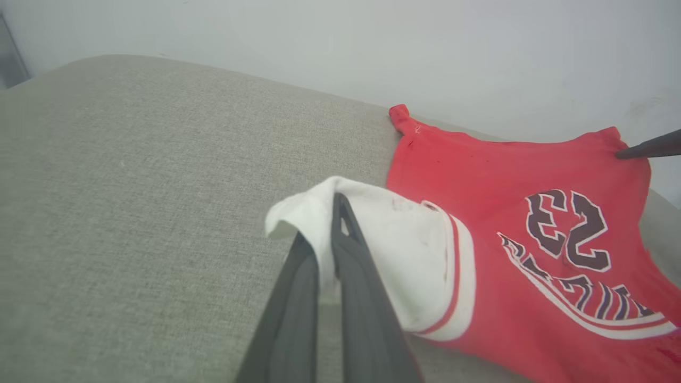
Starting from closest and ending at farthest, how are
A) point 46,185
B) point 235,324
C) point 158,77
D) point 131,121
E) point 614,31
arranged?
point 235,324, point 46,185, point 131,121, point 158,77, point 614,31

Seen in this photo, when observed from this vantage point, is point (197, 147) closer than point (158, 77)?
Yes

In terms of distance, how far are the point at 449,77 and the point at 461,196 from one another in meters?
0.39

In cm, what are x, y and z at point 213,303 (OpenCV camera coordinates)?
(-7.1, 6.9, 14.7)

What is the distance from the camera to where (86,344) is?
0.12m

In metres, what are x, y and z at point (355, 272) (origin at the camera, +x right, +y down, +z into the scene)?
(0.005, 0.023, 0.068)

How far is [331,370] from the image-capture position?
0.451 feet

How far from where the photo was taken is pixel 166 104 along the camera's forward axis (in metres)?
0.27

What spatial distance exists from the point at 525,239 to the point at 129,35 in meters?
0.74

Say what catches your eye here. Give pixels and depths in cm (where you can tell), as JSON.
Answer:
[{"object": "pale wall", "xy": [373, 47], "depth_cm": 51.8}, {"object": "sleeve cloth", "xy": [373, 233]}]

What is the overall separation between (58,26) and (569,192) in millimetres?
919

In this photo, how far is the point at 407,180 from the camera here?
265 mm

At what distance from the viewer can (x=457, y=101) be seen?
58.9cm

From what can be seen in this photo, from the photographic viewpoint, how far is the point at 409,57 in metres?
0.53

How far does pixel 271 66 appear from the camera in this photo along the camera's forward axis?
54.4 cm

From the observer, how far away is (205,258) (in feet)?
0.53

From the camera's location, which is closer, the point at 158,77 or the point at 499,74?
the point at 158,77

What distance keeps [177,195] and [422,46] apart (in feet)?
1.70
